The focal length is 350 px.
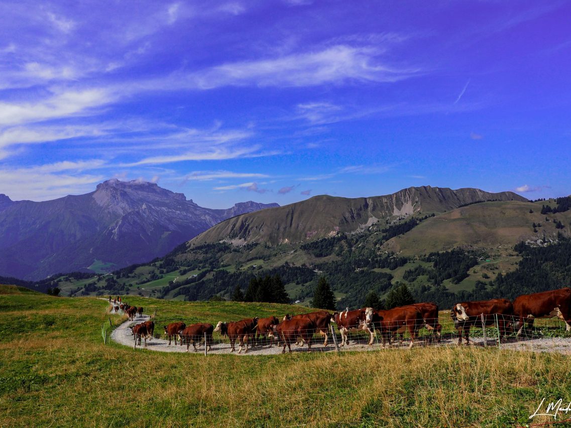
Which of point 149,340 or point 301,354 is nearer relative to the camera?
point 301,354

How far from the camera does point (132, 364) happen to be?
22157 millimetres

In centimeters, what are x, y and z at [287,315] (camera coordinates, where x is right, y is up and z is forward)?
(12, -751, 2593)

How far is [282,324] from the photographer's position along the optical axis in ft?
83.6

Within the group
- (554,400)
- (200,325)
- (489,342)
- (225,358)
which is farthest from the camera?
(200,325)

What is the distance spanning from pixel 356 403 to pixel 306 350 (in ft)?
42.7

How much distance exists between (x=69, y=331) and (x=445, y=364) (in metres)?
38.9

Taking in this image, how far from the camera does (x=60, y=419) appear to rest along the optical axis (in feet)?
46.2

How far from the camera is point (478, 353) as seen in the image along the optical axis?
13.4m

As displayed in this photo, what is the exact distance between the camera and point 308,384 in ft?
44.4

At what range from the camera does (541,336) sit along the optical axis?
2007 centimetres

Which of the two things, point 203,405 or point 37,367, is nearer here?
point 203,405

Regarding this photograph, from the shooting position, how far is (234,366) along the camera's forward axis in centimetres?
2012

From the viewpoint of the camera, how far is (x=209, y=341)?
3017 cm

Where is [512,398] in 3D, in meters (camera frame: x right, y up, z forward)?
(6.02, -4.93, 9.57)

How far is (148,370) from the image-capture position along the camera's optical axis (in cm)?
2054

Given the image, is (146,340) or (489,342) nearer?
(489,342)

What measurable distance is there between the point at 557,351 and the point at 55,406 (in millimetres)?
21892

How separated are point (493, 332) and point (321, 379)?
13.2m

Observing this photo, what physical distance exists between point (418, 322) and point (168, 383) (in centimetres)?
1469

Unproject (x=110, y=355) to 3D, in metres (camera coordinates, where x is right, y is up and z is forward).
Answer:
(-12.09, -9.87, 24.21)

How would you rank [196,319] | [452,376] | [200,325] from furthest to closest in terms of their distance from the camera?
[196,319]
[200,325]
[452,376]

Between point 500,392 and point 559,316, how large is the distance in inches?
586
